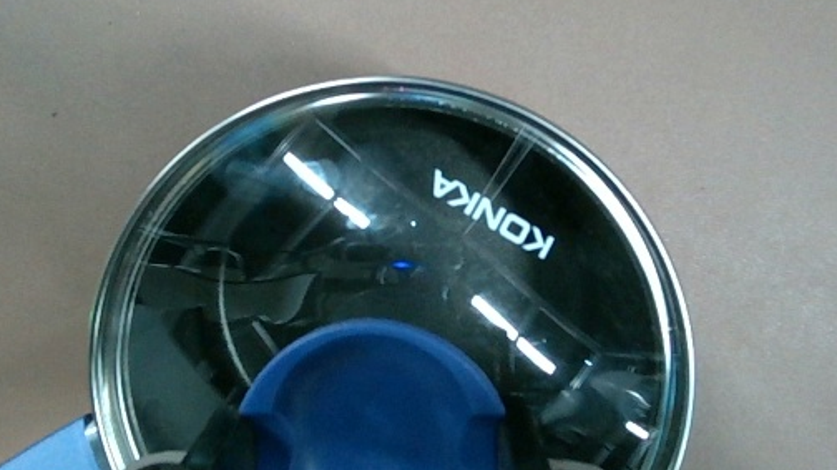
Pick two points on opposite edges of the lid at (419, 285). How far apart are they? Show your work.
Physical span ≈ 15.8 cm
Edge pixels: (108, 265), (681, 302)
Span in pixels = √((681 - 108)² + (302 - 265)²) = 574 px
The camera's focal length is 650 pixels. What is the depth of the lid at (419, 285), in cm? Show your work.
Distance from the camera = focal length × physical span / span in pixels = 650 × 15.8 / 574 = 17.9 cm
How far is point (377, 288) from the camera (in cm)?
18.8
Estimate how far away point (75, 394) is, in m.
0.273
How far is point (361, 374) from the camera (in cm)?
14.4
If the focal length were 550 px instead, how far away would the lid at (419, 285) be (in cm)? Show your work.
Distance from the camera = focal length × physical span / span in pixels = 550 × 15.8 / 574 = 15.1 cm
